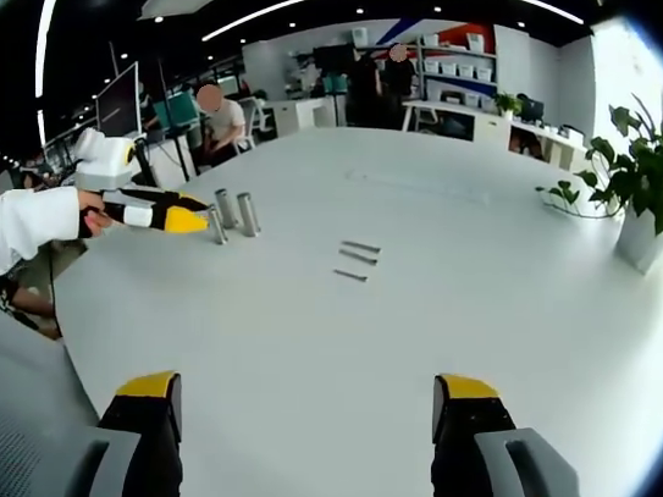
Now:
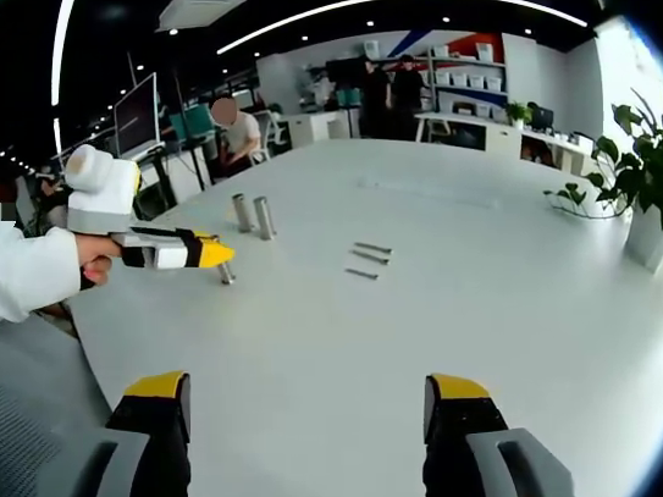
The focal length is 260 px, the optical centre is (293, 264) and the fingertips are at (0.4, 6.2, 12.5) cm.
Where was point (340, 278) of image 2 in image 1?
[328, 278]
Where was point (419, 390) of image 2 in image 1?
[423, 390]
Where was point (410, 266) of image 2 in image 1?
[400, 264]
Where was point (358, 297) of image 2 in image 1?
[347, 297]
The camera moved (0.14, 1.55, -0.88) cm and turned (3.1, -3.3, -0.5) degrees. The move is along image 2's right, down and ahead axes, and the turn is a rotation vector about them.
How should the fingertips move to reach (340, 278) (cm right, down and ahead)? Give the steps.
Same point in image 1: (328, 278)
Lens distortion: small
Corrected for the turn = (328, 278) rotated by (-3.1, 3.3, 0.5) degrees = (343, 293)
Shift in y = 293 - 278 = 15 px
Pixels from centre = 293 - 264 = 29 px
Depth = (focal length · move down - pixels from centre · move ahead) / shift = (260 · 1.55 - 29 · (-0.88)) / 15 = (403 - (-25.52)) / 15 = 428.52 / 15 = 28.6 cm
Right of the camera = (x - centre x) · depth / focal length = (340 - 293) · 28.6 / 260 = 5.2 cm
Down from the camera = (y - centre y) · depth / focal length = (278 - 264) · 28.6 / 260 = 1.5 cm
Offset = (right, down, depth) - fingertips = (5.2, 1.5, 28.6) - (0.4, 6.2, 12.5) = (4.8, -4.7, 16.1) cm
Between the fingers? no
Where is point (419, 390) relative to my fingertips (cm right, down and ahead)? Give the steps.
Same point in image 1: (423, 390)
Lens distortion: too large to triangulate
Estimated depth ≈ 16.5 cm
Right of the camera ≈ 9.6 cm
Down from the camera ≈ 9.6 cm
Offset = (right, down, depth) - fingertips = (9.6, 9.6, 16.5) - (0.4, 6.2, 12.5) = (9.2, 3.4, 4.0) cm
Between the fingers? no
